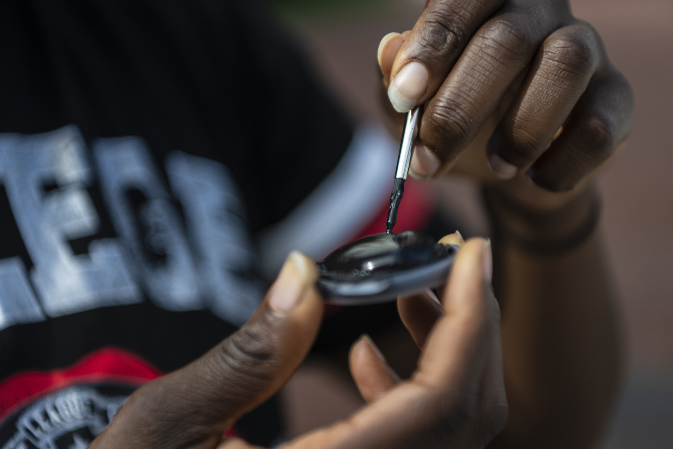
which is nearer, the nail polish brush or the spot at pixel (222, 356)
The spot at pixel (222, 356), by the look of it.
Let me know the depth of the spot at pixel (427, 164).
That's 182 mm.
Estimate the camera's range to the spot at pixel (451, 88).
Looks like 171 mm.
Please tell me the depth of the spot at pixel (509, 160) as seen from the camera.
It's 181 mm away.
Checking: how far is the spot at pixel (222, 356) from the nail polish brush at (402, 166)?
My estimate is 72 mm.
